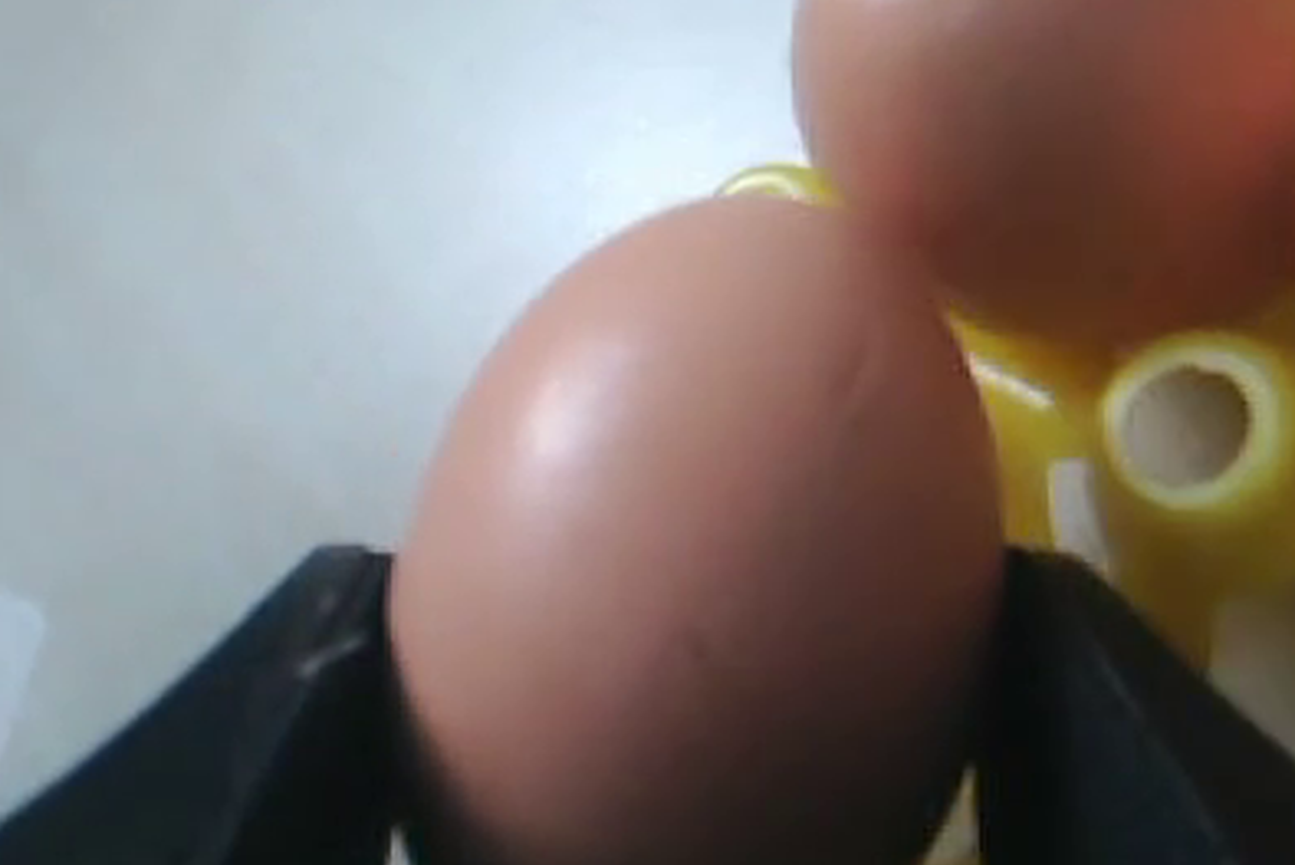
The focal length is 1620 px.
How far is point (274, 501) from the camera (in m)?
0.241
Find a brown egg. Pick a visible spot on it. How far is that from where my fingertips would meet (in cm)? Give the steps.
Where the fingertips would meet: pixel (700, 663), depth ≈ 12.0 cm
Brown egg: pixel (695, 580), depth ≈ 9.4 cm
Ahead = object depth − fingertip depth = 9.4 − 12.0 = -2.6 cm
Right of the fingertips ≈ 0.0 cm
Down from the fingertips ≈ -1.2 cm
Straight-line distance = √(ahead² + right² + down²) = √((-2.6)² + 0.0² + (-1.2)²) = 2.9 cm
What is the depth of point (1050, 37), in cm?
12.0
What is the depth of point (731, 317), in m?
0.103
